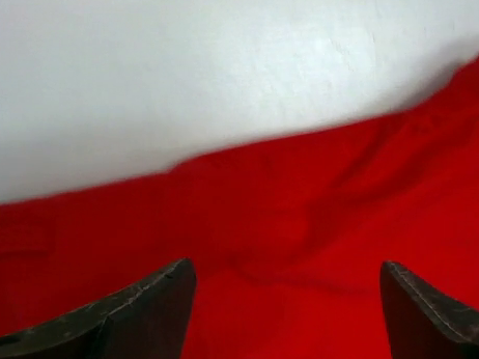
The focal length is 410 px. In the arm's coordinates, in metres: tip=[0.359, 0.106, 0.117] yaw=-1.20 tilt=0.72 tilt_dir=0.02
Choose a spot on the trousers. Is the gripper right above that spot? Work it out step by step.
Trousers: pixel (287, 314)
Spot straight below the gripper: (248, 223)
Gap right in the image ≈ 0.021 m
Gap up in the image ≈ -0.056 m
Image right, in the arm's axes = (cos(yaw), sin(yaw)) = (cos(-1.20), sin(-1.20)) = (0.362, -0.932)
Image up, in the arm's axes = (-sin(yaw), cos(yaw)) = (0.932, 0.362)
Move = gap right × image right + gap up × image up = 0.021 × (0.362, -0.932) + (-0.056) × (0.932, 0.362) = (-0.045, -0.040) m
Target = tip + move = (0.359, 0.106) + (-0.045, -0.040) = (0.314, 0.066) m
Distance to move = √((-0.045)² + (-0.040)²) = 0.060 m
Lined up (within 0.02 m)? 0.060 ≥ 0.02, so no
